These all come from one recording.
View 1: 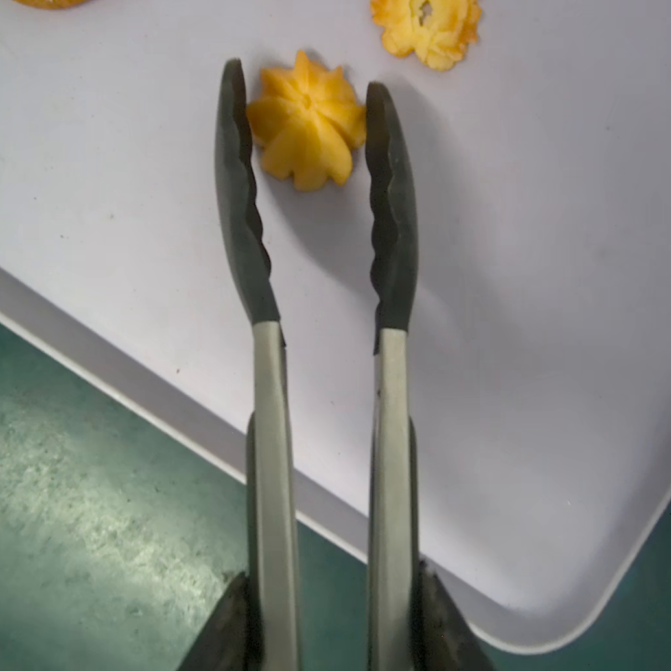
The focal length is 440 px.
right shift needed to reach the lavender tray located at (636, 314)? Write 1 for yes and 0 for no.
1

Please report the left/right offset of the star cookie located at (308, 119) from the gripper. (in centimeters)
0.9 left

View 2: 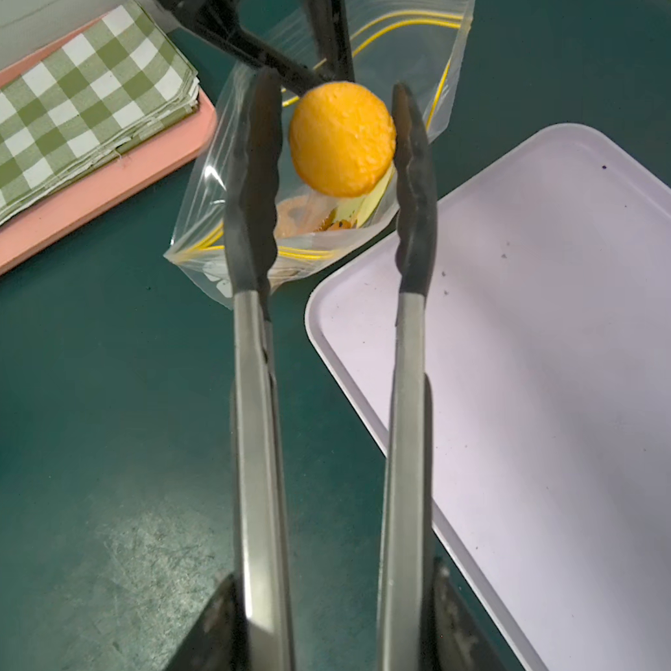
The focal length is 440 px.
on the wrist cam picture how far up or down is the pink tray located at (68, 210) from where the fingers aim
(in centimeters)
2.1 up

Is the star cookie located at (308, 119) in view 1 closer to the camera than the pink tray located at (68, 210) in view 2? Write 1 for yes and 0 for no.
1

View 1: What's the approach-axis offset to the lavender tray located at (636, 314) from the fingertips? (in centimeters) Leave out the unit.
10.9

